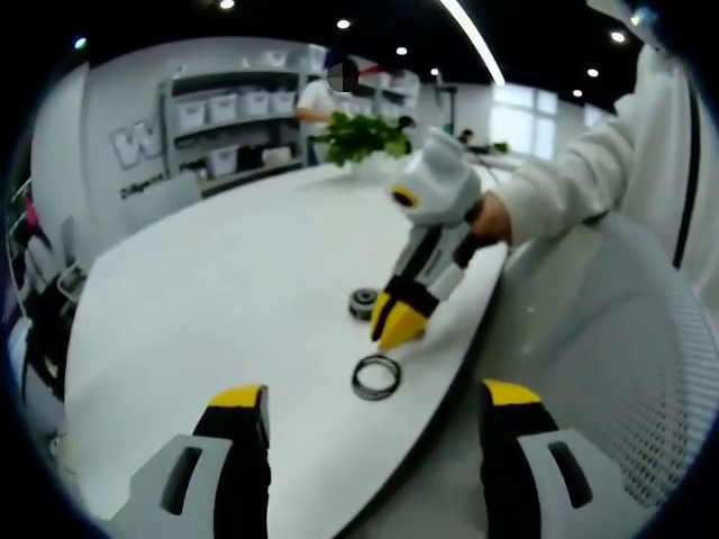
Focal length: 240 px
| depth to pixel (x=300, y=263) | 39.2 centimeters |
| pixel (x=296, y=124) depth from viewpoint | 255.2 centimeters |
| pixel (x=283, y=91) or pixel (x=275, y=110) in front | Pixel (x=275, y=110) |
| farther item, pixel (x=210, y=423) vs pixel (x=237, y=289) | Pixel (x=237, y=289) |
